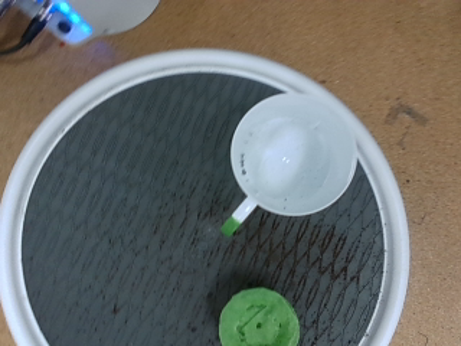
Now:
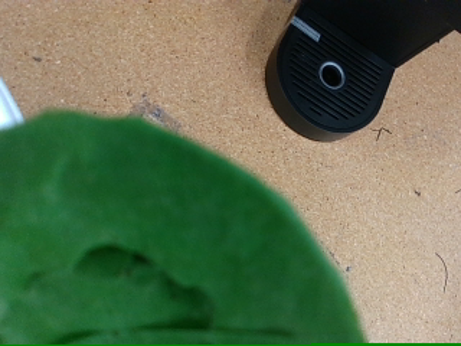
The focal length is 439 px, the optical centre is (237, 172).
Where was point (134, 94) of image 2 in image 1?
[391, 98]
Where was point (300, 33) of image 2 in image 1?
out of view
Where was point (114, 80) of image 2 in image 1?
[376, 89]
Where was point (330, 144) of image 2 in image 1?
out of view
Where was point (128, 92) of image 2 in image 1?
[386, 98]
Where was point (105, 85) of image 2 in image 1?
[370, 95]
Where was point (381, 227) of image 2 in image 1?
out of view
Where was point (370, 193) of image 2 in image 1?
out of view
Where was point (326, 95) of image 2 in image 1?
out of view
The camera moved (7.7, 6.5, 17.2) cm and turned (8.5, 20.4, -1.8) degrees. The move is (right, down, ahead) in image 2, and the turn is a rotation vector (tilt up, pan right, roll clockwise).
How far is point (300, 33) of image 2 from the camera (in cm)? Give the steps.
In image 1: out of view, so can't triangulate
Estimated depth: about 42.2 cm
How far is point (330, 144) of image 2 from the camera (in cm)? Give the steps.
In image 1: out of view, so can't triangulate
Estimated depth: about 44.2 cm
